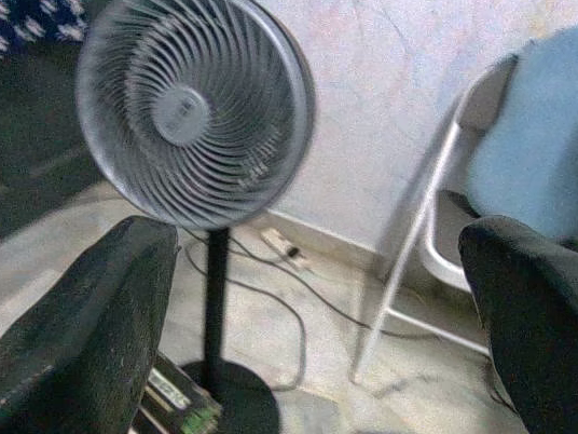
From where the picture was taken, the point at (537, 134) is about 885 millimeters away.
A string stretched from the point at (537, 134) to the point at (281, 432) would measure 791 millimeters.
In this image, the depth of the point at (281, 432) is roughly 864 millimeters.
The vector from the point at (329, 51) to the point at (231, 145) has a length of 721 millimeters.
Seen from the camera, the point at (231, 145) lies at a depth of 455 millimeters.
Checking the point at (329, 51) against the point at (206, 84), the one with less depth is the point at (206, 84).
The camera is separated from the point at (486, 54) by 964 millimeters.
